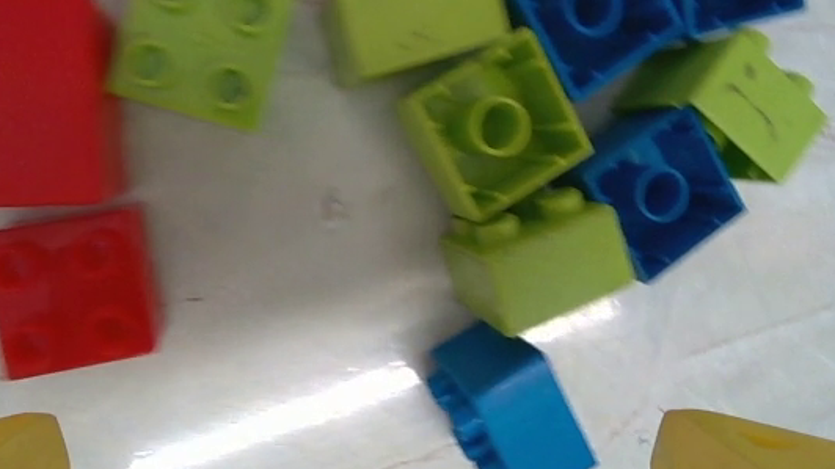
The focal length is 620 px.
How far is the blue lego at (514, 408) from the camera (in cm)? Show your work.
Real span ≈ 2.7 cm
Endpoints: (457, 439), (557, 385)
Span in the image = √((557 - 457)² + (439 - 385)²) = 114 px
Distance = focal length · real span / span in the image = 620 · 2.7 / 114 = 14.7 cm
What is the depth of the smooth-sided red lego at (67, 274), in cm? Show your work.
Real span ≈ 3.1 cm
Endpoints: (57, 220), (84, 365)
Span in the image = √((84 - 57)² + (365 - 220)²) = 147 px
Distance = focal length · real span / span in the image = 620 · 3.1 / 147 = 13.1 cm
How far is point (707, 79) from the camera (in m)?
0.135
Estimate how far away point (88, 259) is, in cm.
12.7
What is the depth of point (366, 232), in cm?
15.6
